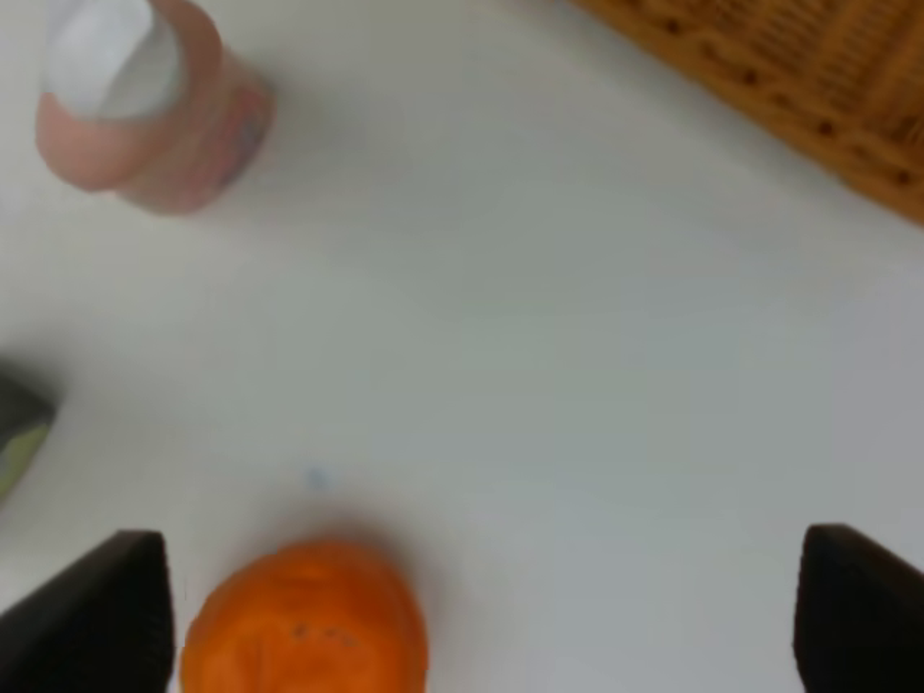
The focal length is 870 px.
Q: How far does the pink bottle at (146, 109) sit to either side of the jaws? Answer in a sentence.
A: I need to move sideways to line up with the pink bottle at (146, 109), and the move is 7.2cm to the left.
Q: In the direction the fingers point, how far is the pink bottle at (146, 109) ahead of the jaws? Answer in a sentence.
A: Depth-wise, along the approach, the pink bottle at (146, 109) lies in front of the fingers by 9.8cm.
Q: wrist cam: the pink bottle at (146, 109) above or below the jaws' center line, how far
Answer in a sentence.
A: The gripper's vertical error to the pink bottle at (146, 109), expressed in its own frame, is 5.0cm up.
